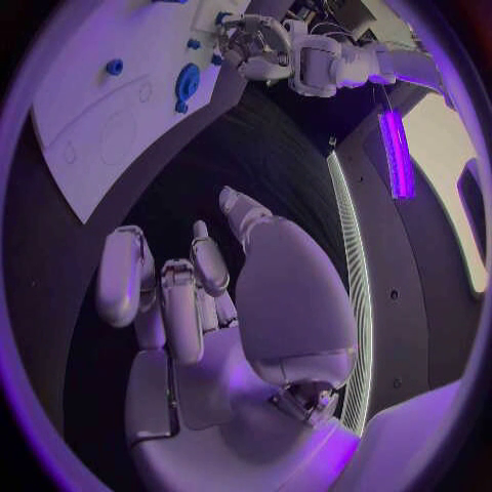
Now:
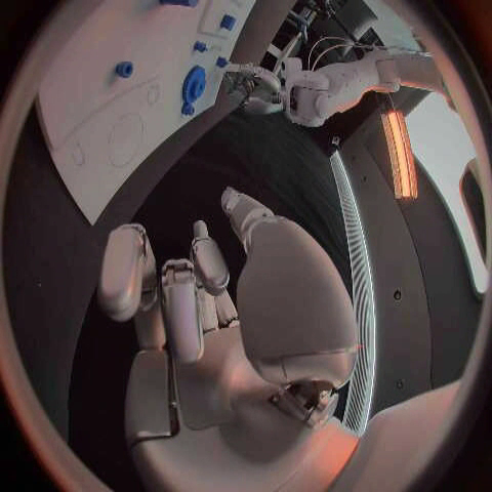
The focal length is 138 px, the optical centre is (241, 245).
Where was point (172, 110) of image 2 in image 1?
[165, 107]
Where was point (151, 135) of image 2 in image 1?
[143, 133]
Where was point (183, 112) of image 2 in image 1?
[177, 109]
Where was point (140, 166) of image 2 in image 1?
[133, 165]
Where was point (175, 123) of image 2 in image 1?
[168, 121]
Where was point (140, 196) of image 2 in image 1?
[133, 195]
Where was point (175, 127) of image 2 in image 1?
[169, 125]
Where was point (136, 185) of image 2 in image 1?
[129, 183]
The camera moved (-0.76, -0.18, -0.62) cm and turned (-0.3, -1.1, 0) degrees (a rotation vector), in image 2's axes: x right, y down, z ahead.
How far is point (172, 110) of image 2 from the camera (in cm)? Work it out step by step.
Same point in image 1: (165, 107)
Lens distortion: too large to triangulate
Estimated depth ≈ 18.1 cm
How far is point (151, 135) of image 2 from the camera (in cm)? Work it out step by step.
Same point in image 1: (143, 133)
Lens distortion: too large to triangulate
Estimated depth ≈ 16.9 cm
